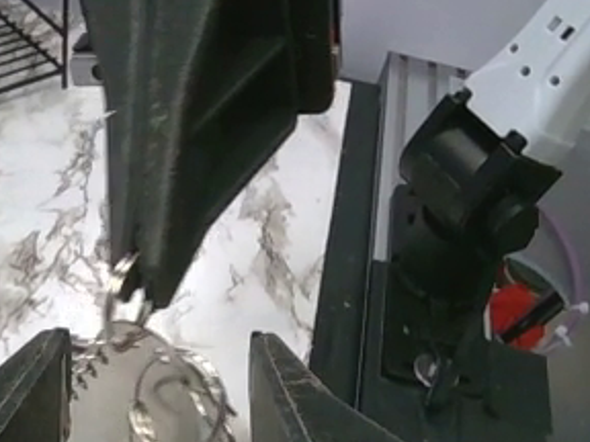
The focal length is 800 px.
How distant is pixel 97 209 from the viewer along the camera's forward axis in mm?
590

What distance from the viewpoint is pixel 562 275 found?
25.88 inches

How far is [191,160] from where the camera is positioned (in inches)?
7.00

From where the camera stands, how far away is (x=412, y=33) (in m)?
0.82

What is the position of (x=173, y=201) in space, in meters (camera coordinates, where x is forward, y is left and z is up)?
(0.169, 0.026, 0.004)

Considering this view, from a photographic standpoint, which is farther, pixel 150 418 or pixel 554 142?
pixel 554 142

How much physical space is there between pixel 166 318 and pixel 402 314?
16.5 centimetres

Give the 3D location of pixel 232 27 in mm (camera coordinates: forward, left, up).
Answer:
(205, 16, 49)

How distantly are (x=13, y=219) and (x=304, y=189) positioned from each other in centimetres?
23.4

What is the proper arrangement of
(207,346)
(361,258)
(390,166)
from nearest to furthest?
(207,346)
(361,258)
(390,166)

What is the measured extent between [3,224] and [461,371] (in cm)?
33.5

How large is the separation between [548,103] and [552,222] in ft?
0.78

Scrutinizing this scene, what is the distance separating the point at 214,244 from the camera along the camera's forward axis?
1.941 feet

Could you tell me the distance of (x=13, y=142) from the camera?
62.2cm

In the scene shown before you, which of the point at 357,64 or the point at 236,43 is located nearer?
the point at 236,43

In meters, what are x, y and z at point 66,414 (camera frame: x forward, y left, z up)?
(0.134, 0.040, -0.034)

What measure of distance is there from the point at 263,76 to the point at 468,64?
0.66 m

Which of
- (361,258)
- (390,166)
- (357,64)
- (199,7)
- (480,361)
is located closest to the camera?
(199,7)

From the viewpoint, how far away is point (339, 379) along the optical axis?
1.747 ft

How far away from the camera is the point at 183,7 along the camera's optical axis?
171mm

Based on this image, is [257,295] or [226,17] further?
[257,295]

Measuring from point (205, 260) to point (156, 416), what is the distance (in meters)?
0.40

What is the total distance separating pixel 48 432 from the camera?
11.5 cm
